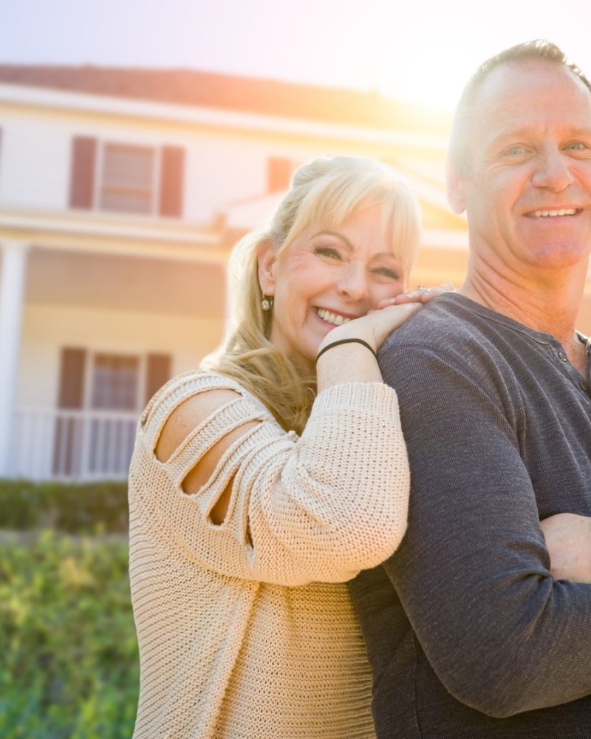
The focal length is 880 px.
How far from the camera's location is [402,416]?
1862 millimetres

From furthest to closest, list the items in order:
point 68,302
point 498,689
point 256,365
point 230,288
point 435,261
point 68,302, point 435,261, point 230,288, point 256,365, point 498,689

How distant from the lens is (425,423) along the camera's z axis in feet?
5.85

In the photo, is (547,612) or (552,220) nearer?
(547,612)

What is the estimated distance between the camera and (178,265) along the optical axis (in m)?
13.4

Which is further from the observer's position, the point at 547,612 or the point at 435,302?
the point at 435,302

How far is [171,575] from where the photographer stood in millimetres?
2209

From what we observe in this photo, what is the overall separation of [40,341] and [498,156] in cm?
1394

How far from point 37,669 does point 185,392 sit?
5354mm

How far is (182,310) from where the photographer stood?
1535 centimetres

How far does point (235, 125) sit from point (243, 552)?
15.0 meters

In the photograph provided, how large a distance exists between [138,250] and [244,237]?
10.00m

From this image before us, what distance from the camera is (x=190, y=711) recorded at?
6.83ft

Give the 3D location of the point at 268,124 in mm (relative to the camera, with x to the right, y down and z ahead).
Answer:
(-491, -4460, 16109)

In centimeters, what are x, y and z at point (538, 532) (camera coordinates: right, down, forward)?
(46, 31, 166)

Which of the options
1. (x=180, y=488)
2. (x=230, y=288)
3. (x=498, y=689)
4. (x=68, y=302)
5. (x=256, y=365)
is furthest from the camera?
(x=68, y=302)

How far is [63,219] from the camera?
12.6 m

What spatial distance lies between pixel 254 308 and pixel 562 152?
1.09 meters

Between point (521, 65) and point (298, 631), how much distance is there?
1.50 meters

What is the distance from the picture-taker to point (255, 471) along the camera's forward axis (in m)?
1.90

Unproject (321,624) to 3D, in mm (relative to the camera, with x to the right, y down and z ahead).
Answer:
(62, 600, 2084)

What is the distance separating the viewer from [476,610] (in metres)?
1.56
